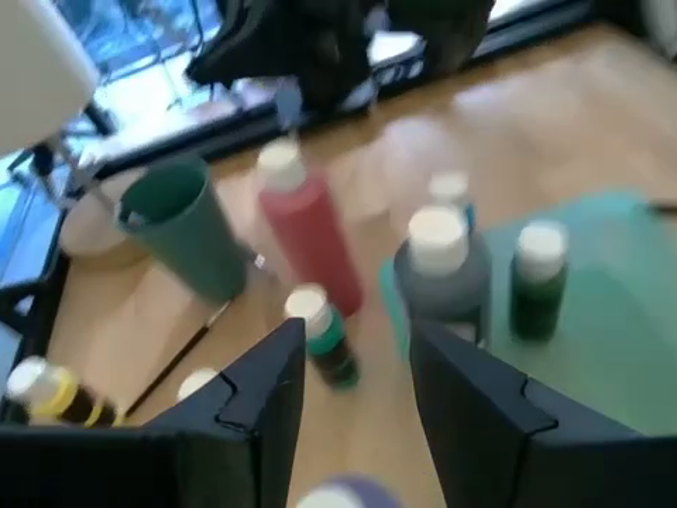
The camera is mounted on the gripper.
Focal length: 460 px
How far ahead, along the approach direction, is the dark green bottle near 539,282 from the gripper fingers, in cm? A rough figure will do. Answer in JSON.
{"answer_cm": 16}
In this picture, how far from the camera is the grey bottle near 440,268, in cm? A rough figure will do. Answer in JSON.
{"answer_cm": 22}
how far sideways is the dark green bottle near 539,282 from the tool tip
Use cm. A rough figure will do. Answer in JSON. Positive means right.
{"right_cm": 13}
Does the grey bottle near 440,268 lie left or right of the jaws? Answer in JSON.
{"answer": "right"}
